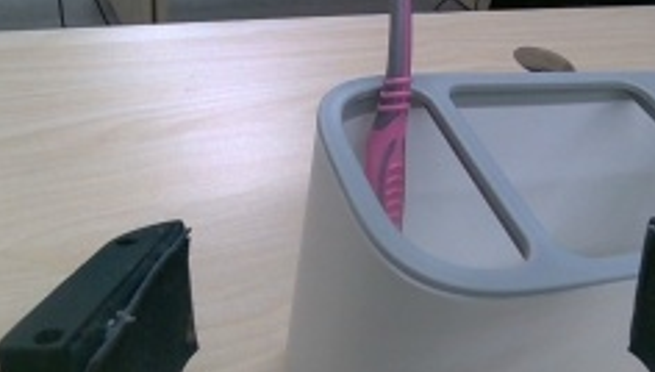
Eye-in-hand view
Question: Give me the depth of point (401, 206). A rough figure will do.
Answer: It's 16 centimetres away.

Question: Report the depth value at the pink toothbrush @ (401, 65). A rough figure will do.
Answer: Looks like 16 centimetres.

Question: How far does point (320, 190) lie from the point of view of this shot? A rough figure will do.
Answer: Close to 15 centimetres.

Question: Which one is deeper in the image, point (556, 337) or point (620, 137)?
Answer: It would be point (620, 137).

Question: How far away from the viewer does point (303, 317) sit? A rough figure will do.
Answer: Somewhere near 18 centimetres.

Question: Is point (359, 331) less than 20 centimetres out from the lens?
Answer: yes

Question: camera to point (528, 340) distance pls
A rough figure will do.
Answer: I'd estimate 13 centimetres.

